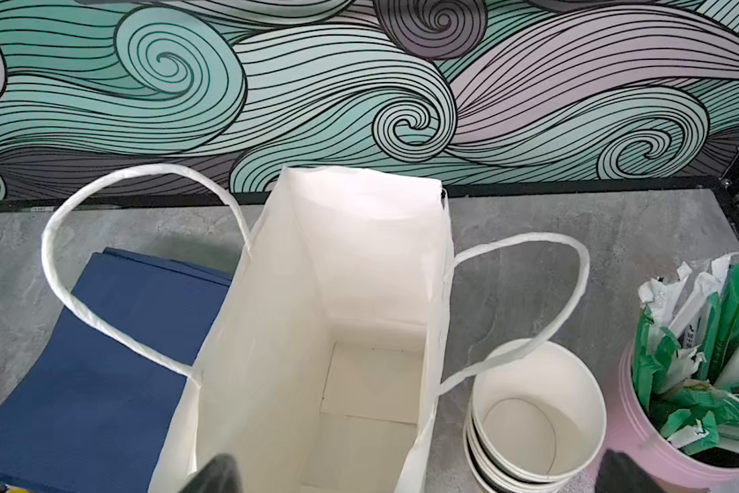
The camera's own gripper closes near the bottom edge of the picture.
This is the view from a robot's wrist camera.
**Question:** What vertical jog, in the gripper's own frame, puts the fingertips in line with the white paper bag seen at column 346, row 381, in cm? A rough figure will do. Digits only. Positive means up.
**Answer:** -28

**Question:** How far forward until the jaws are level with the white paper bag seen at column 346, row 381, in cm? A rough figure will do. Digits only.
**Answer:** 30

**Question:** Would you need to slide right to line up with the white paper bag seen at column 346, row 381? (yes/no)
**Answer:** No.

